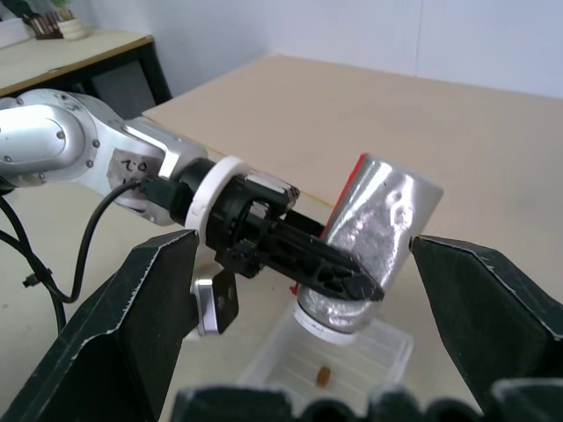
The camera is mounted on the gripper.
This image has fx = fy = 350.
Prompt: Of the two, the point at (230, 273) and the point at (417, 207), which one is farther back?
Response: The point at (230, 273).

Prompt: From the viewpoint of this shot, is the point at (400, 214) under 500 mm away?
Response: Yes.

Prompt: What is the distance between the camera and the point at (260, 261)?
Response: 207 mm.

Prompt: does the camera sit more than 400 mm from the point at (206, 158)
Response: No.

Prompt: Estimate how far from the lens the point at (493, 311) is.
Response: 68 mm.

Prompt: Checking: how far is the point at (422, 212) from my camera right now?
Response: 191 mm.

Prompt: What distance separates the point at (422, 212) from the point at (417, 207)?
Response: 5 mm.

